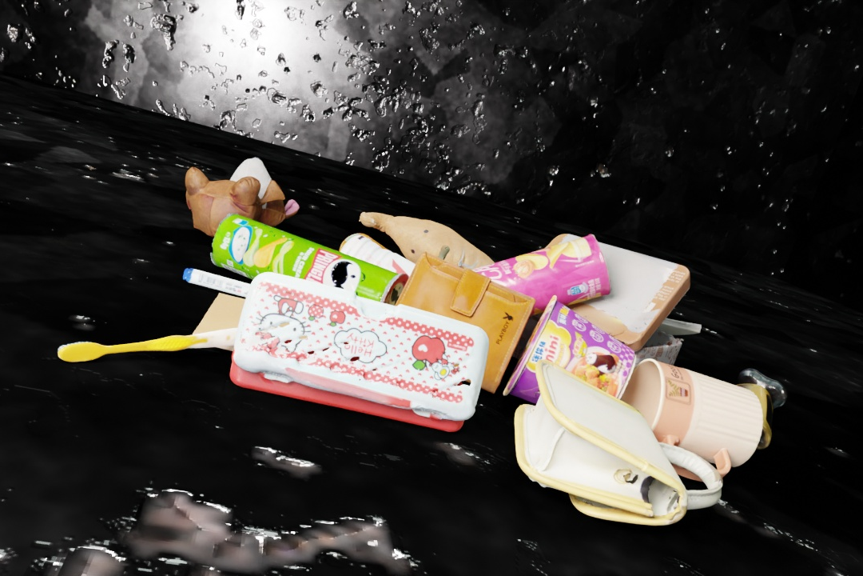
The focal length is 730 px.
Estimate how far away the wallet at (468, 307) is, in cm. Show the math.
Opposite edges: (401, 294), (515, 347)
True size parallel to the image plane ~ 13.0 cm
Size in pixels = sqrt((515 - 401)**2 + (347 - 294)**2) = 126 px
Depth = focal length * true size / size in pixels = 730 * 13.0 / 126 = 75.3 cm
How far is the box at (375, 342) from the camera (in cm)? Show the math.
Opposite edges: (237, 325), (482, 378)
True size parallel to the image plane ~ 20.6 cm
Size in pixels = sqrt((482 - 237)**2 + (378 - 325)**2) = 251 px
Depth = focal length * true size / size in pixels = 730 * 20.6 / 251 = 59.9 cm
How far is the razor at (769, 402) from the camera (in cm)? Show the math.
Opposite edges: (745, 369), (767, 447)
True size parallel to the image plane ~ 9.4 cm
Size in pixels = sqrt((767 - 745)**2 + (447 - 369)**2) = 81 px
Depth = focal length * true size / size in pixels = 730 * 9.4 / 81 = 84.7 cm
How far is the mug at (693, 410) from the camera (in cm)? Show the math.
Opposite edges: (631, 374), (758, 444)
True size parallel to the image plane ~ 13.7 cm
Size in pixels = sqrt((758 - 631)**2 + (444 - 374)**2) = 145 px
Depth = focal length * true size / size in pixels = 730 * 13.7 / 145 = 69.0 cm
